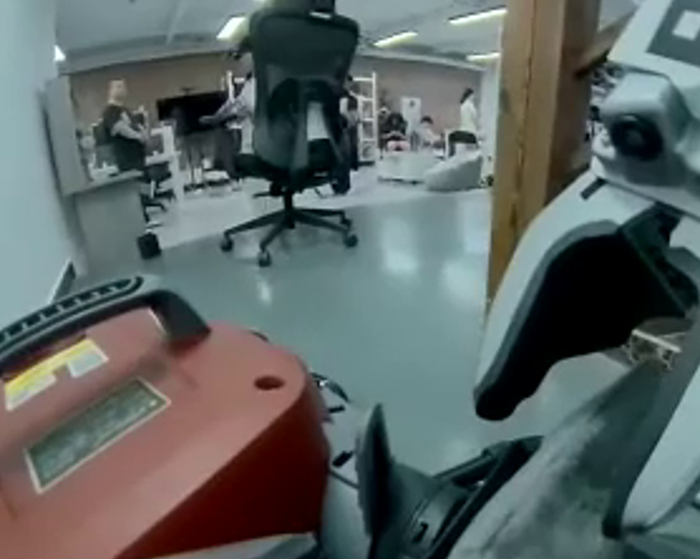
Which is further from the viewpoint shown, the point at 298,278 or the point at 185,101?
the point at 185,101

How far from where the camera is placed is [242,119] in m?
1.722

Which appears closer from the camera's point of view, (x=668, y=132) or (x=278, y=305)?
(x=668, y=132)

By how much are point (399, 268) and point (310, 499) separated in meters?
1.452

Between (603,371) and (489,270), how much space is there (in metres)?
0.395

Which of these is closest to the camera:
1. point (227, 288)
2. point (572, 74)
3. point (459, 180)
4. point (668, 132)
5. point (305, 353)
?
point (668, 132)

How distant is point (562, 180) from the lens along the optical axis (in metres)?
0.772

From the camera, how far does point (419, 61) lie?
5026 millimetres

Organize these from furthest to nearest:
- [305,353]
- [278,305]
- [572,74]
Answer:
1. [278,305]
2. [305,353]
3. [572,74]

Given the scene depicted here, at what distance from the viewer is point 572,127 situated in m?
0.732

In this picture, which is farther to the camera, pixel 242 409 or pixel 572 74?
pixel 572 74

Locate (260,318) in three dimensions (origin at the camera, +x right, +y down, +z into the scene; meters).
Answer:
(-0.291, 0.121, 1.277)

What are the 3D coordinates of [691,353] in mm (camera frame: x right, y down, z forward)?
(105, 20, 85)

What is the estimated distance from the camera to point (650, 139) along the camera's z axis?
0.339 feet

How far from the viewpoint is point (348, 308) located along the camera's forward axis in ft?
4.133

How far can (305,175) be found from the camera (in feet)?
5.719

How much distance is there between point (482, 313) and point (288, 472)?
1082 mm

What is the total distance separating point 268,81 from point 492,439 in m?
1.572

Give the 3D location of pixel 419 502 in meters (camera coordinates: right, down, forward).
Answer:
(0.024, 0.088, 0.134)

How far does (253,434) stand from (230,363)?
2.16 inches

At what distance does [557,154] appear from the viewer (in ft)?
2.435

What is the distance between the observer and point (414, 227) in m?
2.185

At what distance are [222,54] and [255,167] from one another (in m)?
4.983
